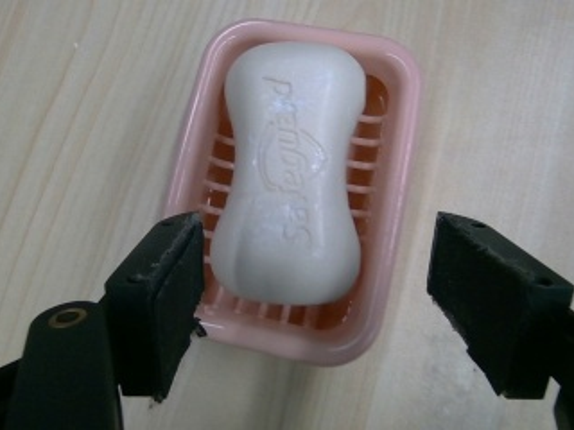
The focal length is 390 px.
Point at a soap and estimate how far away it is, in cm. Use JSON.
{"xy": [289, 169], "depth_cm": 12.4}
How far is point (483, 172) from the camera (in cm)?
16.6
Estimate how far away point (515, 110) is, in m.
0.17
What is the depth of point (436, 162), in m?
0.17
